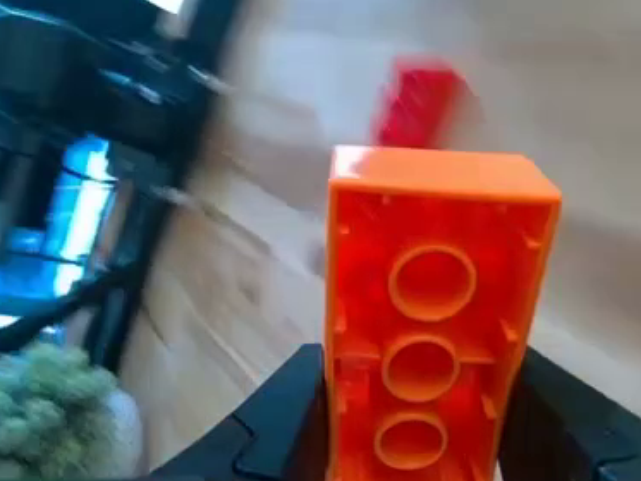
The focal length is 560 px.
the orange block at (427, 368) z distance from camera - 3.5 inches
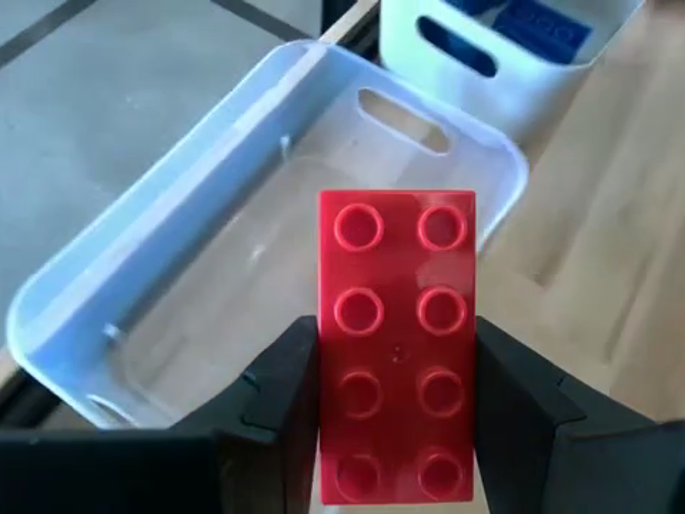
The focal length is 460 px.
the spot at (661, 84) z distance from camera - 13.7 inches
